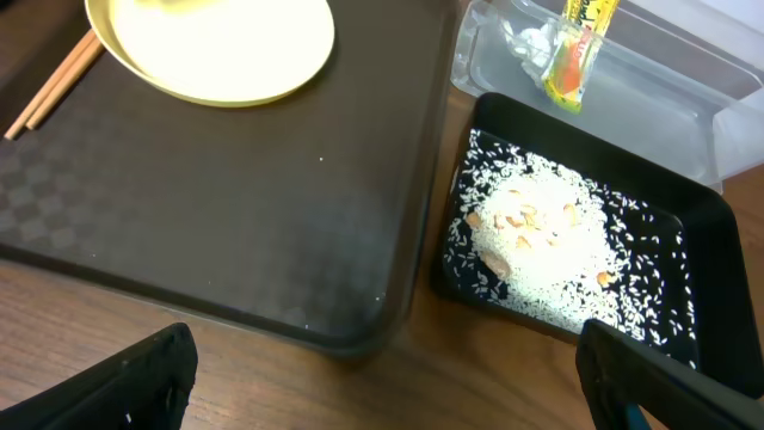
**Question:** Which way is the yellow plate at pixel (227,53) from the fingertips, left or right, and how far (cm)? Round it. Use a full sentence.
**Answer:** Relative to the jaws, the side-to-side position of the yellow plate at pixel (227,53) is 13 cm left.

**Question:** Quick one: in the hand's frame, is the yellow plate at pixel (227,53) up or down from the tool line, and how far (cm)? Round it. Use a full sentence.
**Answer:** In the wrist view, the vertical jog that puts the tool tip in line with the yellow plate at pixel (227,53) is 6 cm up.

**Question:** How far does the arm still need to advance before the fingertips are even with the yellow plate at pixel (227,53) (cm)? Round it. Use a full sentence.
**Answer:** Looking down the gripper's axis, the fingertips are behind the yellow plate at pixel (227,53) by 28 cm.

